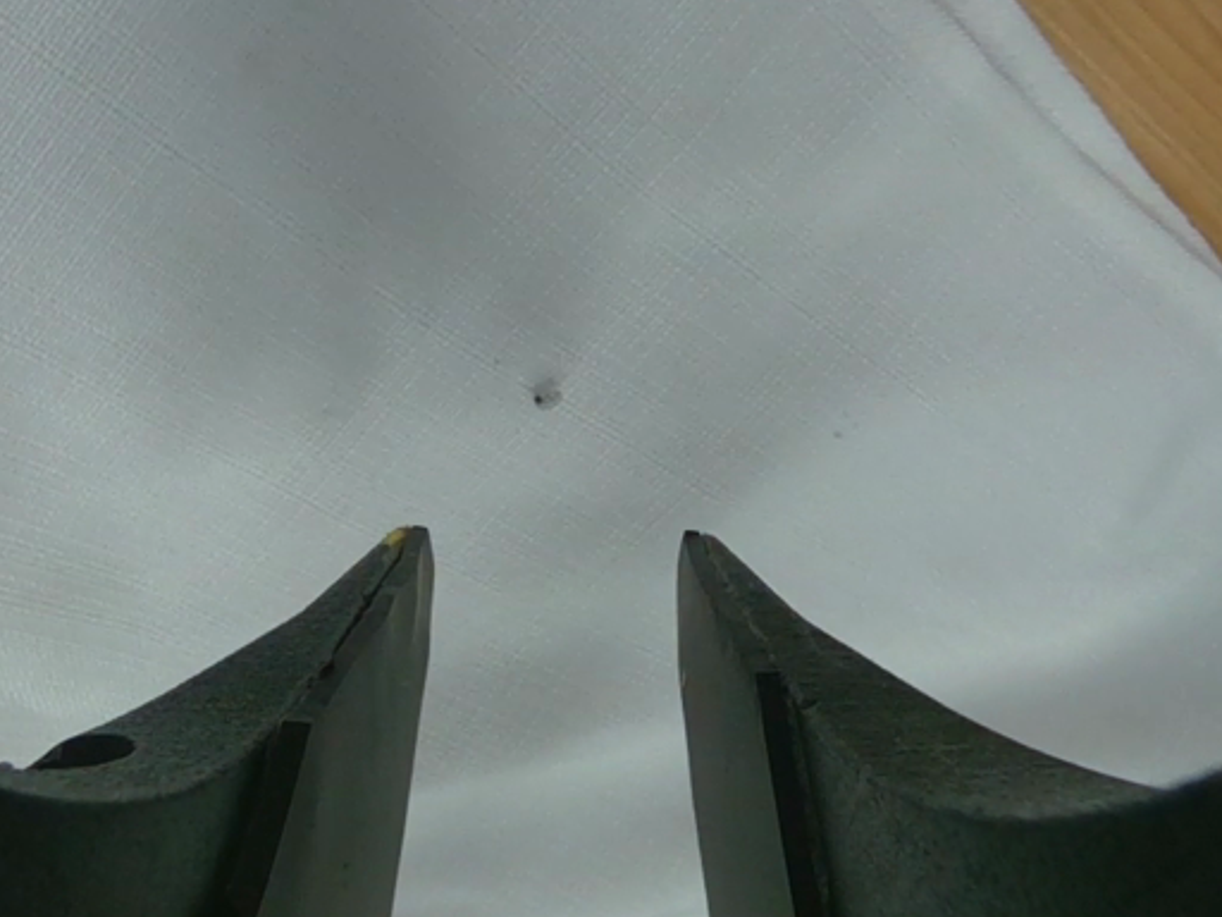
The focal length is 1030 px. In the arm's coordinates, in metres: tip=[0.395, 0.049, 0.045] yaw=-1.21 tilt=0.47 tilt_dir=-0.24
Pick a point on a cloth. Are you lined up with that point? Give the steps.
Cloth: at (122, 175)
Spot straight below the gripper: (497, 436)
Error right in the picture ≈ -0.053 m
Error up in the picture ≈ 0.049 m
Picture right, in the arm's axes = (cos(yaw), sin(yaw)) = (cos(-1.21), sin(-1.21)) = (0.353, -0.936)
Picture up, in the arm's axes = (-sin(yaw), cos(yaw)) = (0.936, 0.353)
Move = error right · picture right + error up · picture up = -0.053 · (0.353, -0.936) + 0.049 · (0.936, 0.353) = (0.027, 0.067) m
New position = tip + move = (0.395, 0.049) + (0.027, 0.067) = (0.422, 0.116) m
Length of the move = √(0.027² + 0.067²) = 0.072 m
Lined up (within 0.02 m)? 0.072 ≥ 0.02, so no
